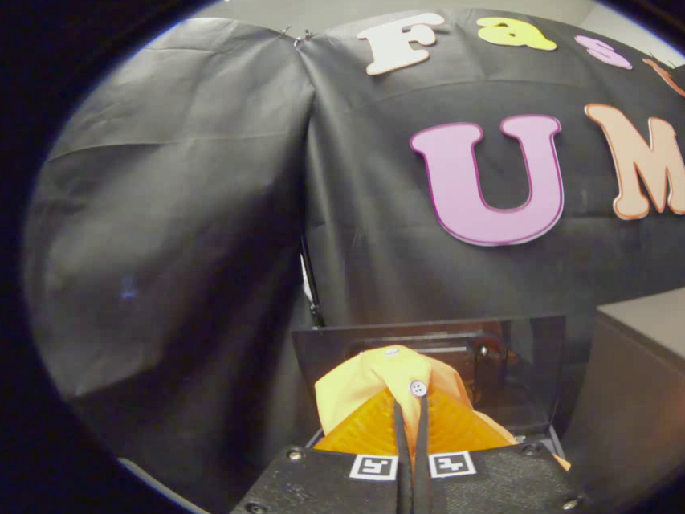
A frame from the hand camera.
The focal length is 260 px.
Pixel <594, 396> closer than the white button near <418, 389>? Yes or no?

No.

Tell me the distance between the camera and pixel <499, 95>.

Approx. 0.382 m.

Say how far the white button near <418, 389> is from pixel <415, 314>.

Approx. 0.426 m.

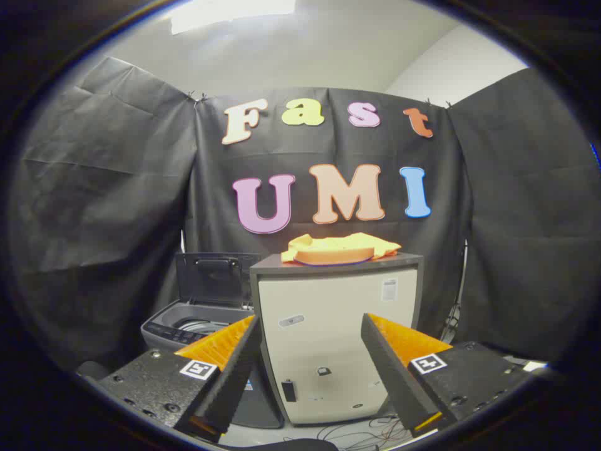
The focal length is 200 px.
Pixel <394, 156> closer than the grey top-loading washing machine near <183, 327>? Yes or no?

No.

Tell me the distance between the camera and pixel <163, 125>.

Approx. 0.730 m.

Say how far the grey top-loading washing machine near <183, 327> is from the tall white cabinet near <339, 338>.

Approx. 0.543 m.

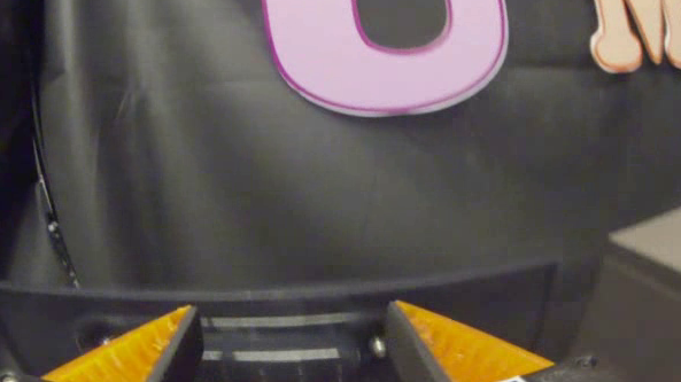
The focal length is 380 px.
Pixel <364, 281> closer than pixel <271, 317>? Yes or no?

No.

Tell me the distance between the camera and the raised lid near <264, 297>.

Approx. 0.189 m.

Say how far pixel <504, 47> is from the raised lid near <264, 297>.

Approx. 0.392 m.

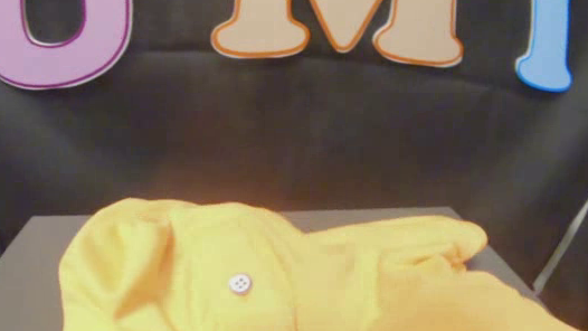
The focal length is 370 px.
The thin pale rod near <563, 243> closer than pixel <215, 7>? Yes or no?

No.

Tell me the distance between the camera and pixel <553, 83>.

Approx. 0.488 m.

Say how far pixel <31, 65> is from the thin pale rod near <563, 243>.

Approx. 1.088 m.

